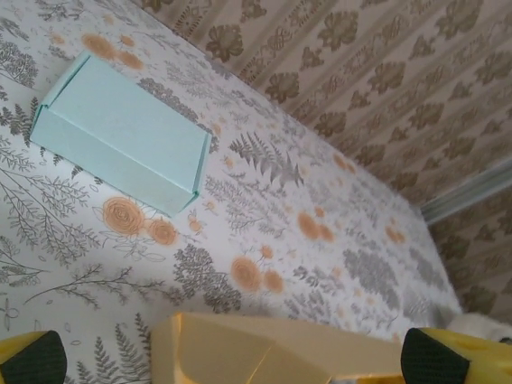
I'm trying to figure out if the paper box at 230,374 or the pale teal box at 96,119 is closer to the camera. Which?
The paper box.
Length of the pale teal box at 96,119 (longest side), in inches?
6.0 inches.
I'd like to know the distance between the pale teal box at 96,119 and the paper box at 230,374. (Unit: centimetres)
23.6 centimetres.
